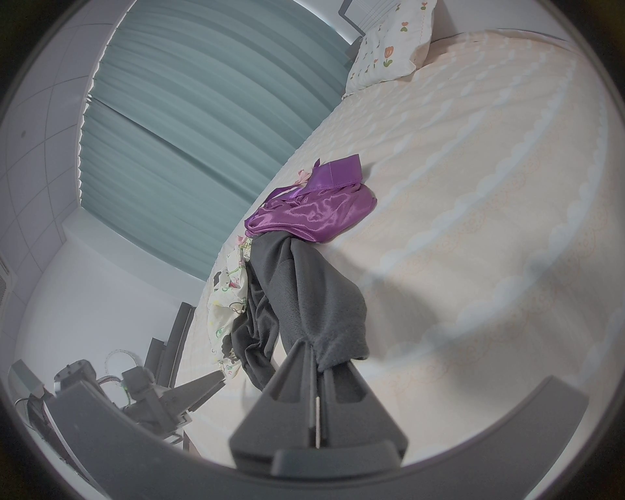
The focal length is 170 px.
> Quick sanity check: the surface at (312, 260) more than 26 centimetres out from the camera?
no
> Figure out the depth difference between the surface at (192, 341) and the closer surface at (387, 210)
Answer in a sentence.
The surface at (192, 341) sits 50.1 centimetres further back.
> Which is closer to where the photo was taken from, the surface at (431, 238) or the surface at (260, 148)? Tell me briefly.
The surface at (431, 238).
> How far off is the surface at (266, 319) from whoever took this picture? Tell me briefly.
Roughly 23.8 centimetres from the viewpoint.
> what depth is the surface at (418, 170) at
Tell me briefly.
16.9 centimetres or so.
